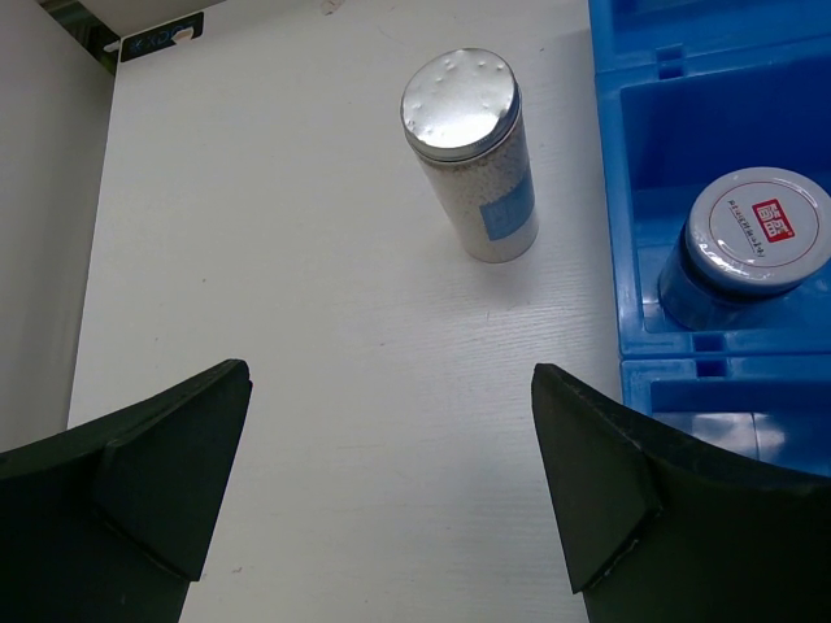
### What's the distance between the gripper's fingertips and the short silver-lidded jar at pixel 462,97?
15.7 centimeters.

